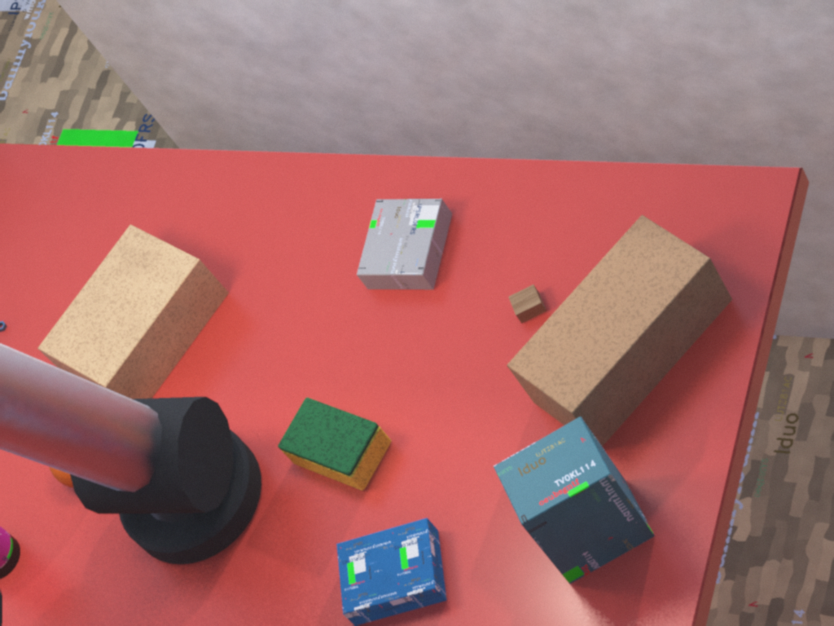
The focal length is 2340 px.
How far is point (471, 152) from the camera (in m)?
2.793
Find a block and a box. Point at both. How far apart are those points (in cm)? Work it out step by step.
Block: at (527, 303), depth ≈ 218.0 cm
Box: at (391, 572), depth ≈ 207.6 cm
Offset in the image plane ≈ 27.0 cm
Depth offset = 218.0 − 207.6 = 10.4 cm
Straight-line distance = √(offset in the image plane² + depth offset²) = √(27.0² + 10.4²) = 28.9 cm
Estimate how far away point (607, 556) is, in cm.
202.3
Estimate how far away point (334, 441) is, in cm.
215.9
